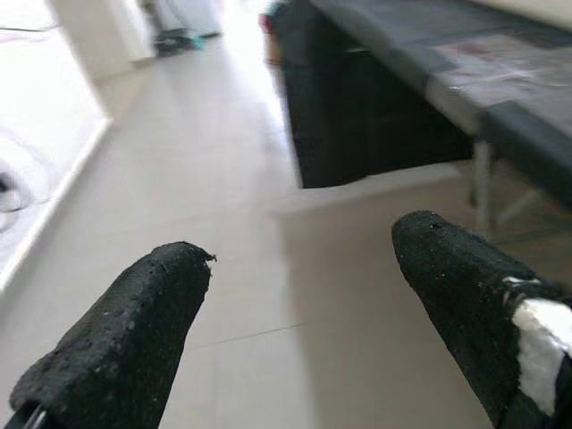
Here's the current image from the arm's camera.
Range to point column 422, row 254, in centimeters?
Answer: The camera is 8.7 cm from point column 422, row 254.
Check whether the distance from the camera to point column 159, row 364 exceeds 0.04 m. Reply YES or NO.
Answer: YES
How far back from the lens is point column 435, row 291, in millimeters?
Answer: It's 82 mm away.
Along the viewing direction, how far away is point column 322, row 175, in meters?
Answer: Its depth is about 1.014 m.
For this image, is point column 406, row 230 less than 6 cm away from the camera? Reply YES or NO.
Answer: NO
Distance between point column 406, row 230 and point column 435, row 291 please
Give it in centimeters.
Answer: Estimated: 1.9 cm.
